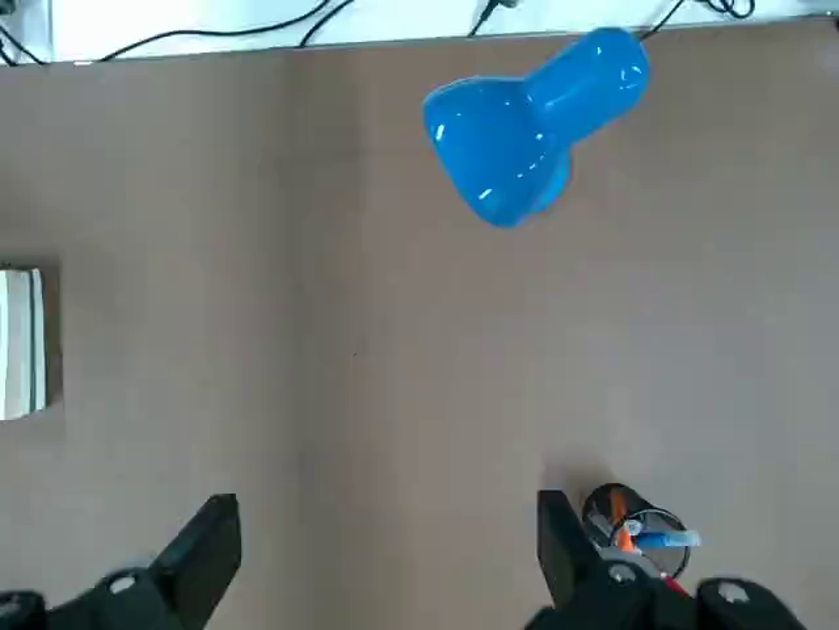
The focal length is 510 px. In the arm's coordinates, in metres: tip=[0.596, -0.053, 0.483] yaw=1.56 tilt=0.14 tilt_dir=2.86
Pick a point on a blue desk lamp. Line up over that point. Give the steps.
Blue desk lamp: pixel (502, 131)
Going straight down, the gripper lands at: (401, 369)
Error right in the image ≈ 0.067 m
Error up in the image ≈ 0.176 m
Image right, in the arm's axes = (cos(yaw), sin(yaw)) = (cos(1.56), sin(1.56)) = (0.011, 1.000)
Image up, in the arm's axes = (-sin(yaw), cos(yaw)) = (-1.000, 0.011)
Move = error right · image right + error up · image up = 0.067 · (0.011, 1.000) + 0.176 · (-1.000, 0.011) = (-0.175, 0.069) m
Target = tip + move = (0.596, -0.053) + (-0.175, 0.069) = (0.421, 0.016) m
Distance to move = √((-0.175)² + 0.069²) = 0.188 m
Lined up already (within 0.02 m)? 0.188 ≥ 0.02, so no
